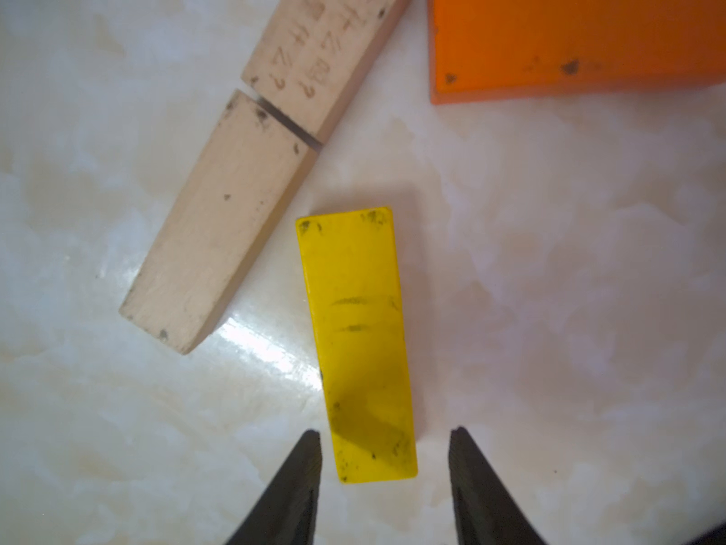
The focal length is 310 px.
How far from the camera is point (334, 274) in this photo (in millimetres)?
90

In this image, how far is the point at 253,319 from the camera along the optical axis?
4.54 inches

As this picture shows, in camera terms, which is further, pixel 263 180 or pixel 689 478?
pixel 689 478

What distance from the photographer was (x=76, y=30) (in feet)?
0.319

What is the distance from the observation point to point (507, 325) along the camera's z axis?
110 millimetres

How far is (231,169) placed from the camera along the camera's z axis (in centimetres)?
9.1

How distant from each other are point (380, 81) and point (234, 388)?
0.378ft

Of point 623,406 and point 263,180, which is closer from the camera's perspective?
point 263,180

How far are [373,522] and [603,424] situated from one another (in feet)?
0.339

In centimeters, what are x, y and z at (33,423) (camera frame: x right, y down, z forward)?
(-13.3, 5.7, 13.1)

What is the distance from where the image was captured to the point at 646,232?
10.0 cm

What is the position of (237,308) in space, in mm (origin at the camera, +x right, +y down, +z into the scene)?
(-46, 12, 115)

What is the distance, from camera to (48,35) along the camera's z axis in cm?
9.8

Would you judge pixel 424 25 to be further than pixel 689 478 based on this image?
No

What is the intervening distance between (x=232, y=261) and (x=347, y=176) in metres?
0.044

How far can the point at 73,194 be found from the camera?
0.357 ft

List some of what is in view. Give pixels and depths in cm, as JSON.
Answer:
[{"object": "yellow block", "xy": [355, 330], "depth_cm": 9.3}, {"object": "orange block", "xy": [597, 42], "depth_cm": 7.8}]

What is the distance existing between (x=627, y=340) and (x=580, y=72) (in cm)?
8.9
